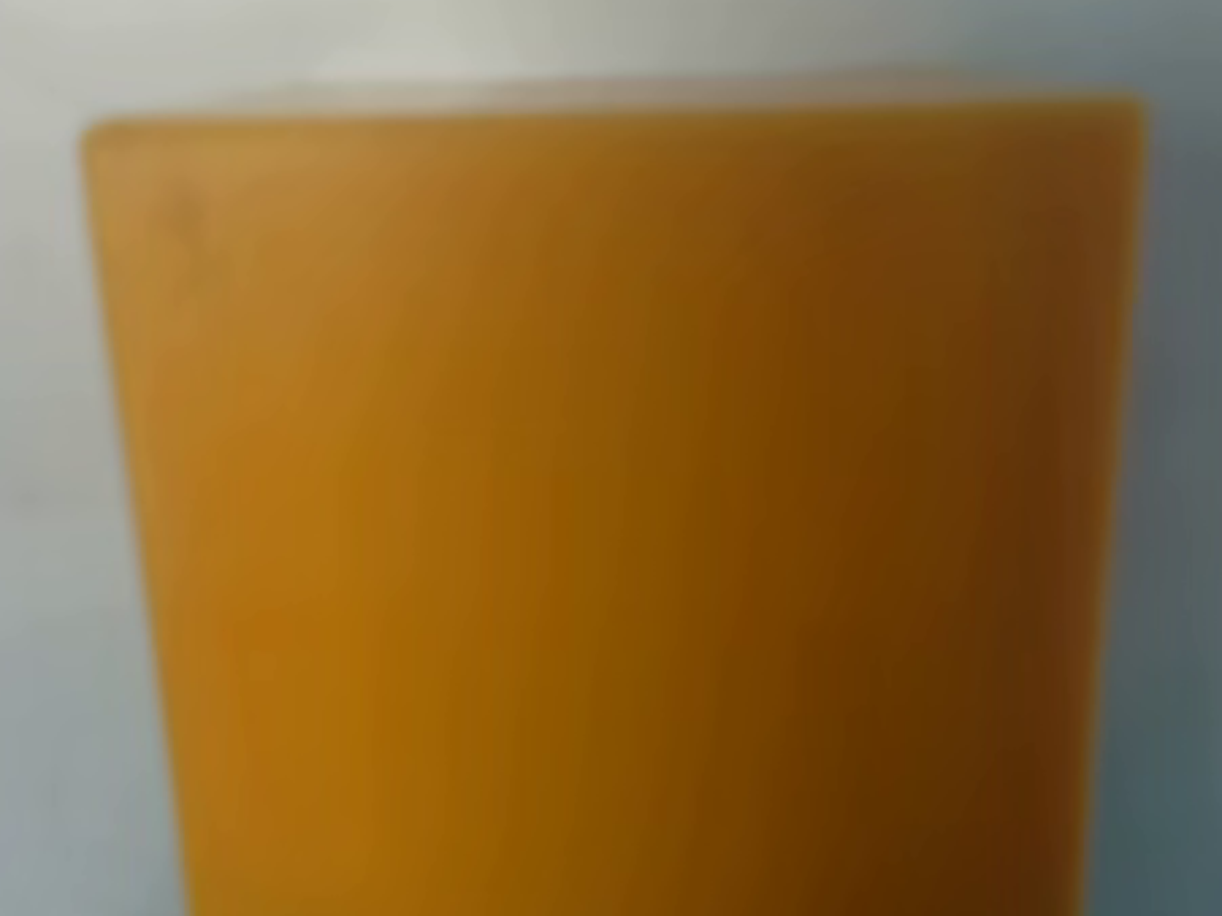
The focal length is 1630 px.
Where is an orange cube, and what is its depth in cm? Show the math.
Position in the image: (621, 464)
Edges: (147, 570), (1103, 545)
Size in the image = sqrt((1103 - 147)**2 + (570 - 545)**2) = 956 px
Real size ~ 4.6 cm
Depth = focal length * real size / size in the image = 1630 * 4.6 / 956 = 7.8 cm
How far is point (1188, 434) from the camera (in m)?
0.12
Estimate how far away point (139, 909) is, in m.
0.13
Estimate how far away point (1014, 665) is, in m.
0.08
